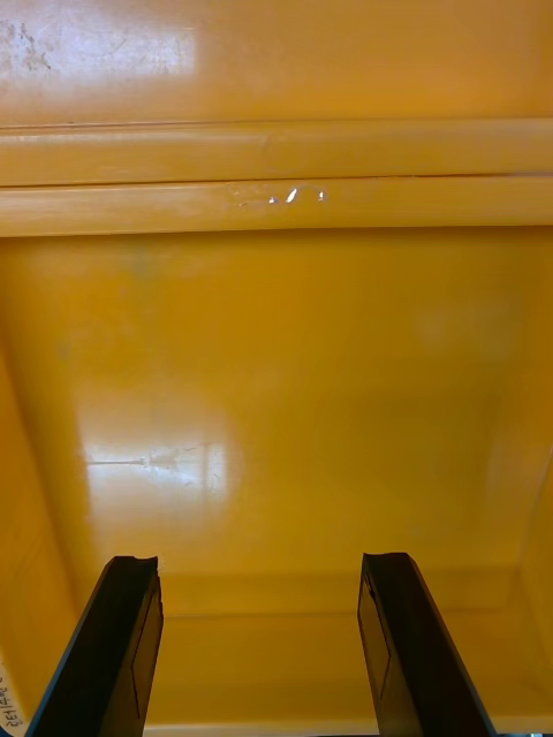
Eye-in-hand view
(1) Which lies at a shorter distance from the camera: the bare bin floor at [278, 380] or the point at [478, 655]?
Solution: The bare bin floor at [278, 380], I think.
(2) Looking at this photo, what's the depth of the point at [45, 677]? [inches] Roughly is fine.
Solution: Roughly 11 inches from the viewpoint.
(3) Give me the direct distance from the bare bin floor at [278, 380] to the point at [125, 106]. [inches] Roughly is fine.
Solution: Estimated: 6 inches.
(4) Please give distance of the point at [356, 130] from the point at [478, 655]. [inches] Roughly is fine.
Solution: Close to 13 inches.
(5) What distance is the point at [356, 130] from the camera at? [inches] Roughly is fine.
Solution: It's about 5 inches away.
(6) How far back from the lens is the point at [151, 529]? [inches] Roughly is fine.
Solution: Approximately 11 inches.
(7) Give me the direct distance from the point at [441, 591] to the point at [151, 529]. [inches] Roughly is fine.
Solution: Around 8 inches, point to point.
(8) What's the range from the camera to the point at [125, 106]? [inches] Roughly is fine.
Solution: It's roughly 7 inches from the lens.
